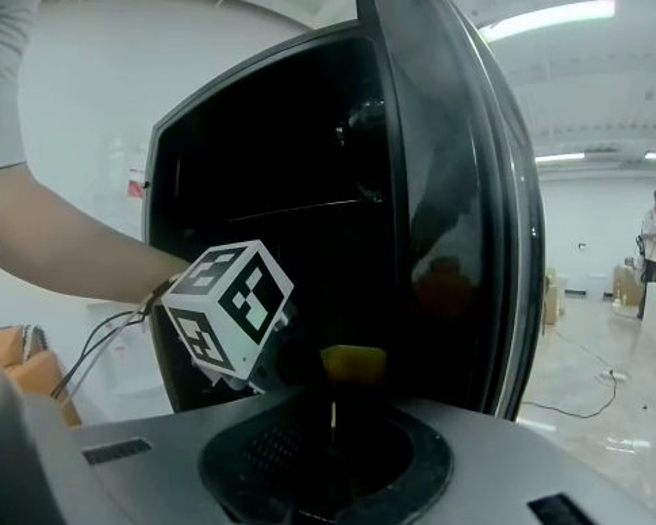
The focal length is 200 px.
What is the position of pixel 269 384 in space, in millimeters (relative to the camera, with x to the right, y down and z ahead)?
(-55, 112, 168)

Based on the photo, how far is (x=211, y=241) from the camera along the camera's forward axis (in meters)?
0.293

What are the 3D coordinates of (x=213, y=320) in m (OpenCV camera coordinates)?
(-0.072, 0.035, 0.116)

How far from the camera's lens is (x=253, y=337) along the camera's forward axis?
138mm

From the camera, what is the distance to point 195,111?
20.8 centimetres

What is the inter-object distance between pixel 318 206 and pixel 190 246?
21.2 centimetres

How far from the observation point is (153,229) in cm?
24.4

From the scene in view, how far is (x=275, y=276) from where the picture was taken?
0.161 meters

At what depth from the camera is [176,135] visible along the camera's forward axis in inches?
9.38

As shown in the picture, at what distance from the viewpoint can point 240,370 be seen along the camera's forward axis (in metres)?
0.126

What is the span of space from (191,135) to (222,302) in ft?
0.885

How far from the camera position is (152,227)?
0.797ft

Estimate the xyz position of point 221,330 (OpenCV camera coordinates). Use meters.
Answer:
(-0.069, 0.043, 0.120)

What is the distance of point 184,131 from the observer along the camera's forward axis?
0.235m
